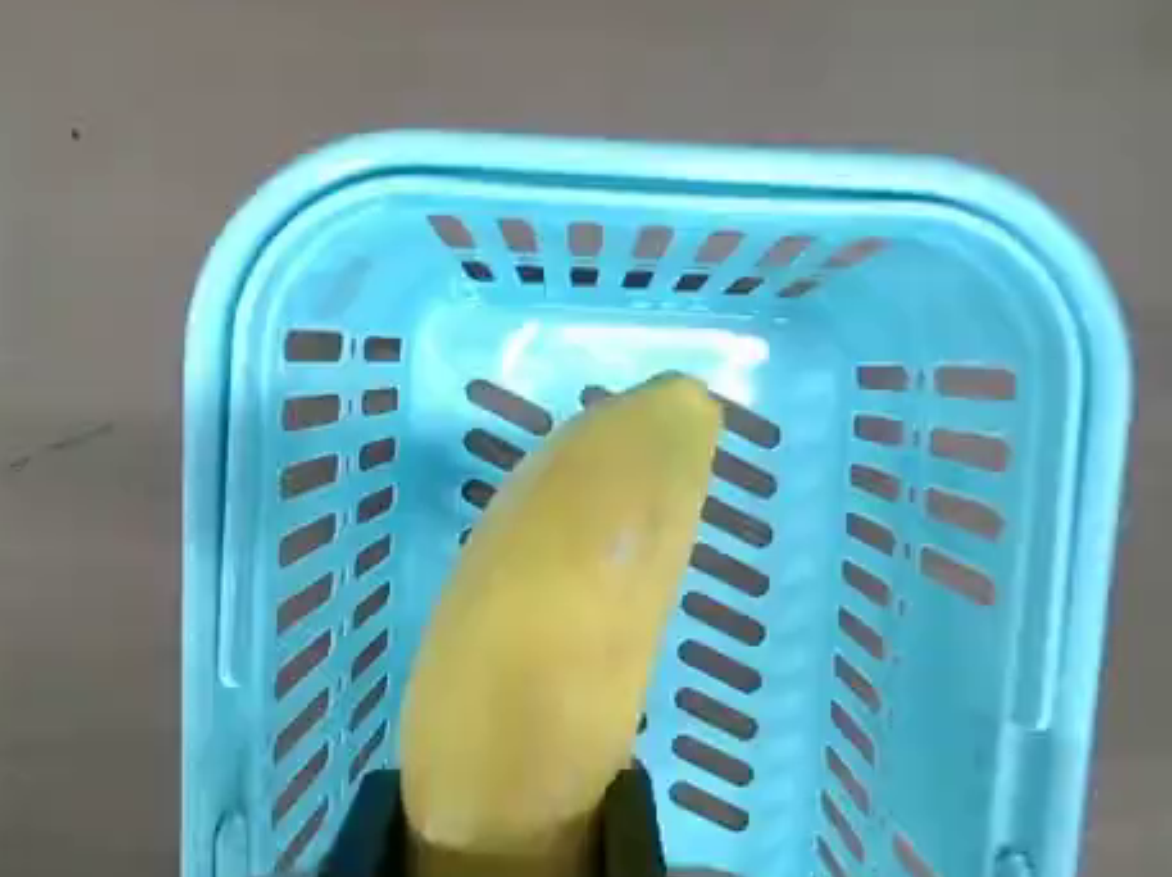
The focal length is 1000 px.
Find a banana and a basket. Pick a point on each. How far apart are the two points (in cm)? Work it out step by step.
Banana: pixel (527, 685), depth ≈ 13.7 cm
Basket: pixel (868, 711), depth ≈ 31.3 cm
Gap across the image ≈ 11.1 cm
Depth gap = 31.3 − 13.7 = 17.6 cm
Distance = √(gap across the image² + depth gap²) = √(11.1² + 17.6²) = 20.8 cm
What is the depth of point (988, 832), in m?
0.233
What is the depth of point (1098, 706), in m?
0.365
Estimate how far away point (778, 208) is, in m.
0.207
